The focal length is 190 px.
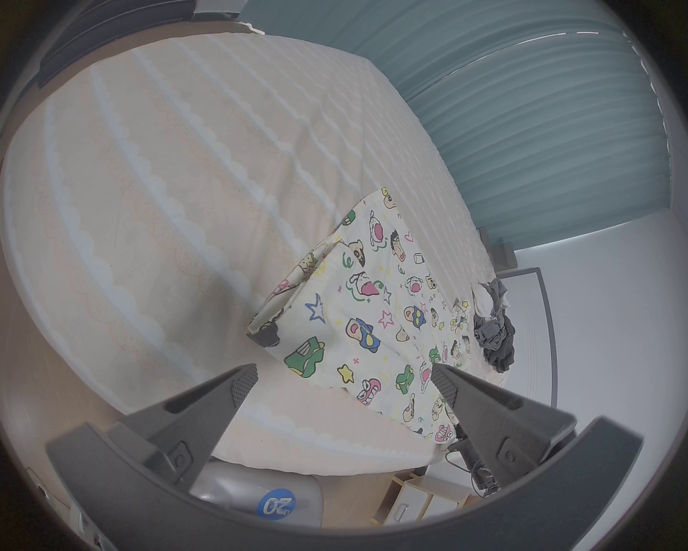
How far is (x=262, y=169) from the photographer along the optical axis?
180 mm

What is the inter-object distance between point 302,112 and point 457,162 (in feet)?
4.704

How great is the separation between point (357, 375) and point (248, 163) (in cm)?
26.5

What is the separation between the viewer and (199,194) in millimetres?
133

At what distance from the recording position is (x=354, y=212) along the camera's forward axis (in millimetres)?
258

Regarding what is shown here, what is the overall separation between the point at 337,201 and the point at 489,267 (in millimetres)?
1410

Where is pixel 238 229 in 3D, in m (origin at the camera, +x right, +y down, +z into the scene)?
(-0.096, -0.042, 0.155)

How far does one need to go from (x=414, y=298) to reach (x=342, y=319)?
212 mm

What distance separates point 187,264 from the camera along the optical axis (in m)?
0.121

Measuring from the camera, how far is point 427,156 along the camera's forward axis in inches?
27.38

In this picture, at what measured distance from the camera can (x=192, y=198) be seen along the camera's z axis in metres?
0.129

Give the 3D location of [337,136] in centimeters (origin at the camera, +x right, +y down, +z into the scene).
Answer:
(-1.1, -24.8, 28.4)

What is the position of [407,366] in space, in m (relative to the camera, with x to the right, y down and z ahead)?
(0.098, 0.139, 0.258)

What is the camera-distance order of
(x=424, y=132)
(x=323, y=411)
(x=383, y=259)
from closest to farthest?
(x=323, y=411)
(x=383, y=259)
(x=424, y=132)

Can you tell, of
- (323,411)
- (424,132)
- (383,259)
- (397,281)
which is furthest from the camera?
(424,132)

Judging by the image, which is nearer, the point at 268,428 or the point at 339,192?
the point at 268,428

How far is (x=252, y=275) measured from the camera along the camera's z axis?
0.156 meters

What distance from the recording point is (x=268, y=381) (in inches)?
5.73

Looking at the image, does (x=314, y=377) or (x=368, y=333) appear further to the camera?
(x=368, y=333)

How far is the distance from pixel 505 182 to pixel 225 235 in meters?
1.803

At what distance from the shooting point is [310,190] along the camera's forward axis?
22.0 cm

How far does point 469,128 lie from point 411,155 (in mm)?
969

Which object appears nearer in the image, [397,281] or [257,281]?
[257,281]
